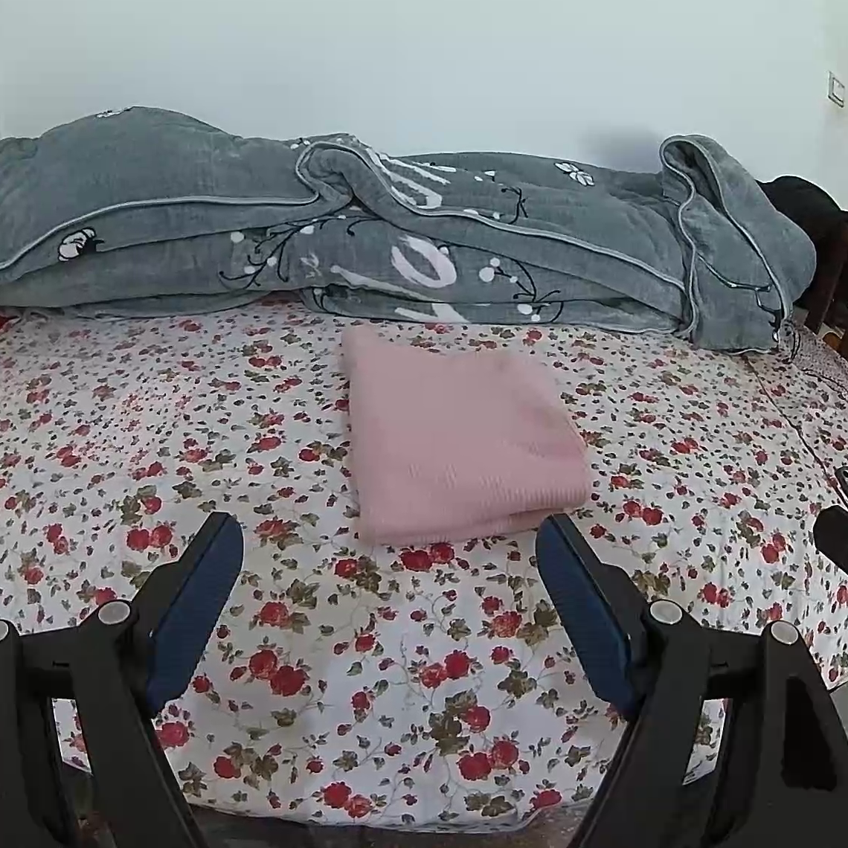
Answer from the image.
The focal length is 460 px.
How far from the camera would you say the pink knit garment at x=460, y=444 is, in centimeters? The camera is 36.5 centimeters from the pink knit garment at x=460, y=444.
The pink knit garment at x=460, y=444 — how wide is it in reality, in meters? I'd estimate 0.190 meters.
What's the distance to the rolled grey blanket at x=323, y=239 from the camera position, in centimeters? It's about 59.9 centimeters away.
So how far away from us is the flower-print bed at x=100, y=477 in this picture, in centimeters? Its depth is about 37.4 centimeters.
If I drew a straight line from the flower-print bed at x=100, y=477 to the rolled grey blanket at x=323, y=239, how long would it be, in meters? Somewhere around 0.415 meters.
